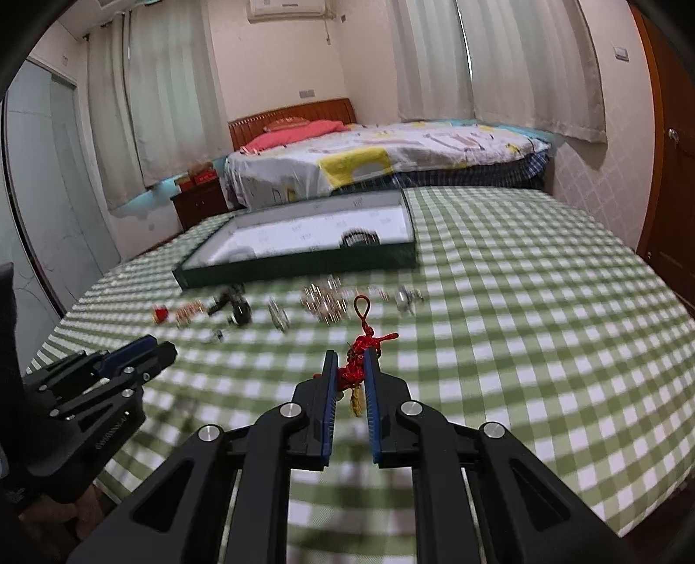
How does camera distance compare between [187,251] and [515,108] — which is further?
[515,108]

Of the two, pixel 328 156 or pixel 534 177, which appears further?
pixel 534 177

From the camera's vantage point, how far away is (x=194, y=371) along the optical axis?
0.21 m

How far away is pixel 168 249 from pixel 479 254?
62.1 cm

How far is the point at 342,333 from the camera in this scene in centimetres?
22.2

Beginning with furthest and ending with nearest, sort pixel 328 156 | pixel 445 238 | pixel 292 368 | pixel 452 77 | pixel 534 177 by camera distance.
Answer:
pixel 452 77, pixel 534 177, pixel 328 156, pixel 445 238, pixel 292 368

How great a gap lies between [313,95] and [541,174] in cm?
237.8

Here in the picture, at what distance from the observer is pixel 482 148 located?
3.072 feet

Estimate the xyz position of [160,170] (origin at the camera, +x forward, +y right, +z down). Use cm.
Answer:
(183.1, -168.1, -102.7)

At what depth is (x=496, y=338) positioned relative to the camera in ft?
0.60

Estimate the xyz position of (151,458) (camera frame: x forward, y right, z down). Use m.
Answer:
(0.131, -0.154, 0.134)

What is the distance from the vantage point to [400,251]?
0.902 feet

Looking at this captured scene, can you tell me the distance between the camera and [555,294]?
0.677ft

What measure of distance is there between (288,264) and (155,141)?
251.0 centimetres

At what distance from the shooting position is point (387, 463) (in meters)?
0.06

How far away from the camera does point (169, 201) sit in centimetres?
208.2

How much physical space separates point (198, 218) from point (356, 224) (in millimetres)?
2127

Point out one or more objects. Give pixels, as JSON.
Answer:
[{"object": "red knotted charm", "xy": [357, 366]}]
